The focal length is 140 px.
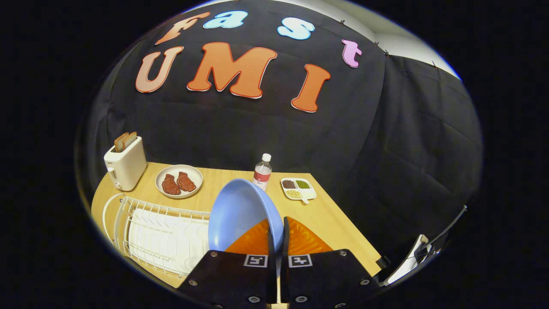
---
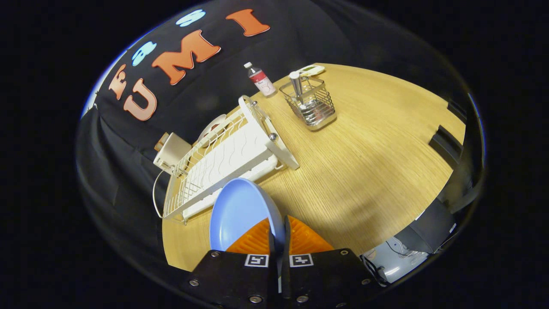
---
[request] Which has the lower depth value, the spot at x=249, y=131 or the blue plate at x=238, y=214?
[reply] the blue plate at x=238, y=214
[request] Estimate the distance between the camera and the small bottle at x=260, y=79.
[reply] roughly 40.3 centimeters
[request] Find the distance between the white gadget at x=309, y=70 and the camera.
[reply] roughly 44.3 centimeters
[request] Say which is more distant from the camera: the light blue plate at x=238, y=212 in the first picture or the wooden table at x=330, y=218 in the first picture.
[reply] the wooden table
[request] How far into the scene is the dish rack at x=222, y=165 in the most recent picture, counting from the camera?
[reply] roughly 34.8 centimeters
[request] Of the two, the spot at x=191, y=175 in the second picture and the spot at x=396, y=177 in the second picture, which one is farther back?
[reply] the spot at x=191, y=175 in the second picture
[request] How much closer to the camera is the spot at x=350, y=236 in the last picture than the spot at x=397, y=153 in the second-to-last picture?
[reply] 49.7 centimeters
